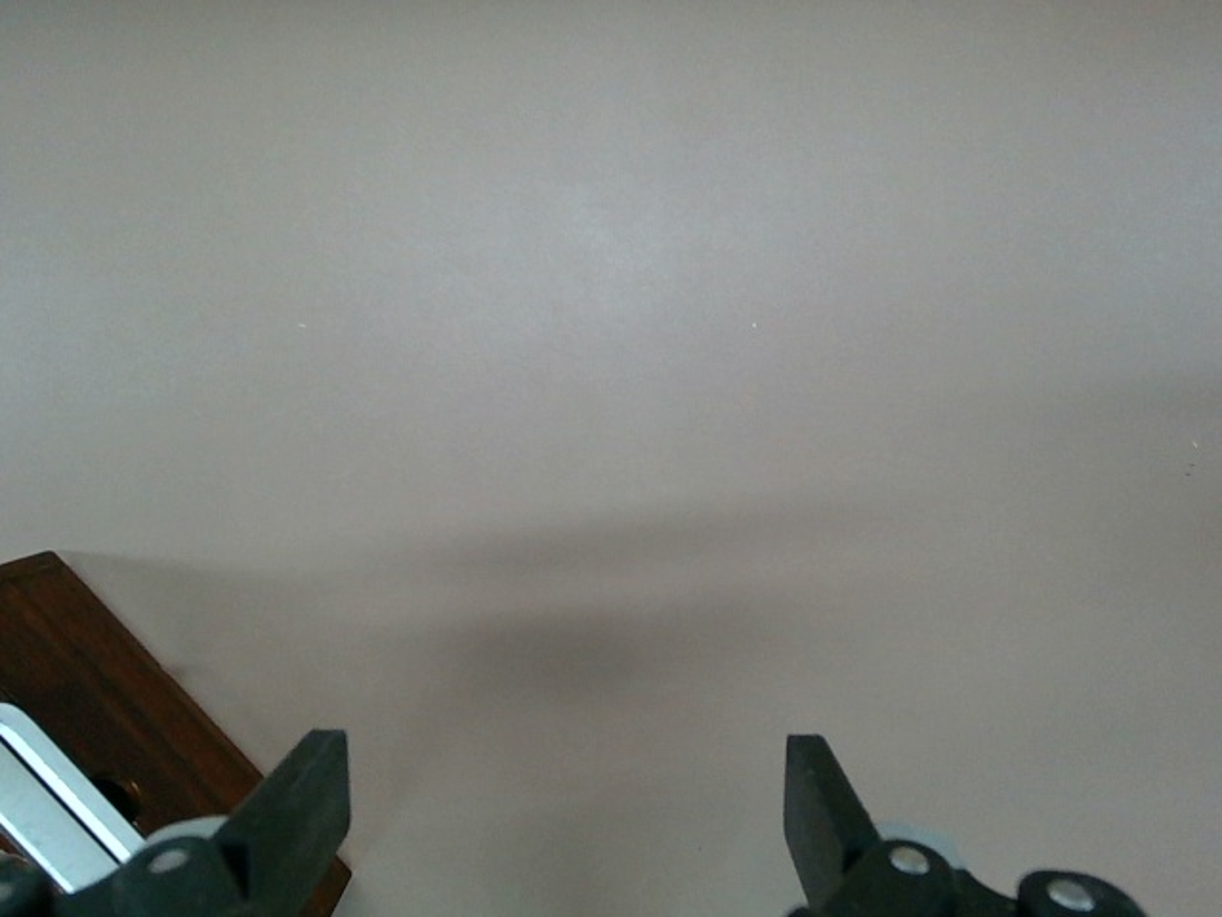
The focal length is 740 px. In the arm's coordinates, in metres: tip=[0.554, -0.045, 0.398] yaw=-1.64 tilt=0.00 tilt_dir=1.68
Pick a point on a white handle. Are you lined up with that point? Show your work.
White handle: pixel (50, 803)
Where the gripper would land: (598, 449)
Offset right in the picture ≈ -0.315 m
Offset up in the picture ≈ -0.177 m
Picture right, in the arm's axes = (cos(yaw), sin(yaw)) = (cos(-1.64), sin(-1.64)) = (-0.069, -0.998)
Picture up, in the arm's axes = (-sin(yaw), cos(yaw)) = (0.998, -0.069)
Move = offset right × picture right + offset up × picture up = -0.315 × (-0.069, -0.998) + (-0.177) × (0.998, -0.069) = (-0.155, 0.327) m
Goal = tip + move = (0.554, -0.045) + (-0.155, 0.327) = (0.399, 0.282) m
Distance to move = √((-0.155)² + 0.327²) = 0.362 m
Lined up (within 0.02 m)? 0.362 ≥ 0.02, so no
